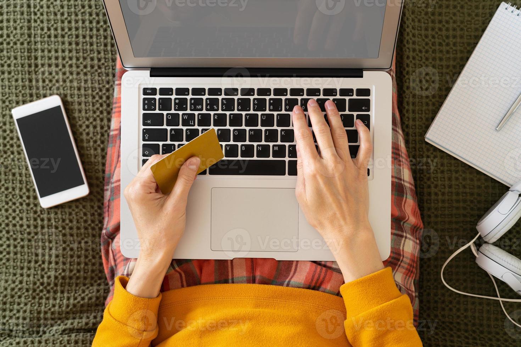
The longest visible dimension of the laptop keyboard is 10.5 inches.
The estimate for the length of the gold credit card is 3.2 inches.
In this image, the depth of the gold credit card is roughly 23.0 inches.
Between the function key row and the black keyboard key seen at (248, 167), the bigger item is the function key row.
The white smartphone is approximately 2.9 inches in width.
